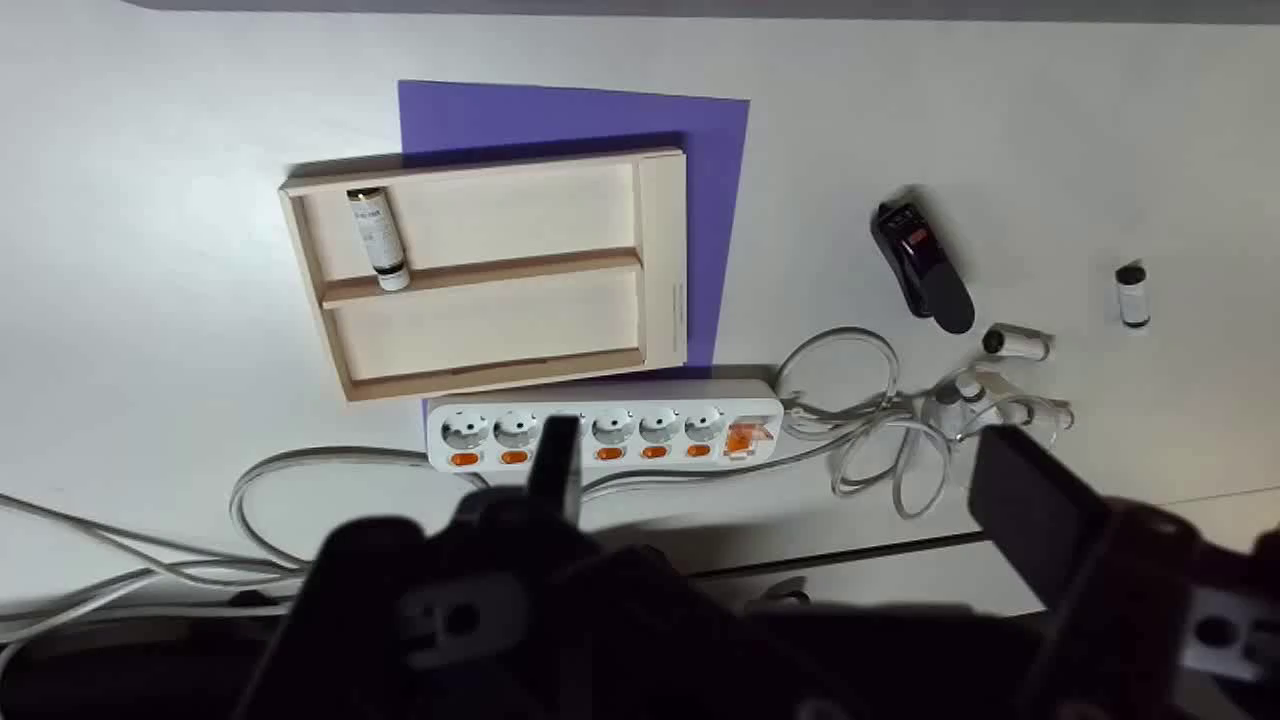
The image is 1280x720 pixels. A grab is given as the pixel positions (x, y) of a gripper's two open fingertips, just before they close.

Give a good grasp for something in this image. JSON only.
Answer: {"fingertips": [[884, 299], [959, 240]]}

